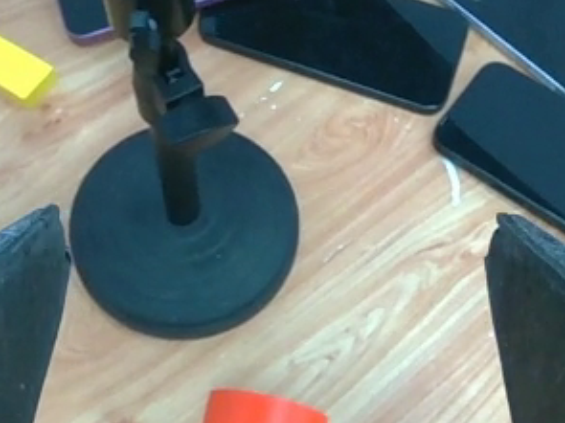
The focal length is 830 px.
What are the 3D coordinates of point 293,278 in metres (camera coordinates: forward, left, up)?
(0.409, -0.006, -0.032)

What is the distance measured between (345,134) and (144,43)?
212 mm

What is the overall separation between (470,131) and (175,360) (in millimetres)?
193

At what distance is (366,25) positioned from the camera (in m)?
0.465

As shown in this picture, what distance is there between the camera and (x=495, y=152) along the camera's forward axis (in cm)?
43.6

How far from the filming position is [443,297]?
0.408 metres

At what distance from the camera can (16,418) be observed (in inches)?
4.84

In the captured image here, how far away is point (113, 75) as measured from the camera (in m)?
0.453

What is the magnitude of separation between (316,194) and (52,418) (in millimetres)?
164

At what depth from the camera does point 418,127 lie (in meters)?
0.449

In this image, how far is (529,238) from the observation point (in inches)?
5.03

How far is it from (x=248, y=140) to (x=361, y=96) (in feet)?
0.238

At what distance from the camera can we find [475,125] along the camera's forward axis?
44.2 centimetres

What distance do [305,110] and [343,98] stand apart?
0.90 inches

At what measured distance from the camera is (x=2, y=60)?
17.23 inches

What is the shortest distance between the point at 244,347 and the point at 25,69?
0.614 ft

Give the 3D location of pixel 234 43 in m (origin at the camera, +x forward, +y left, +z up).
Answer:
(0.457, 0.027, 0.095)

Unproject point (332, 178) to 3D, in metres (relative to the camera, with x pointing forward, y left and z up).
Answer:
(0.432, -0.026, 0.018)
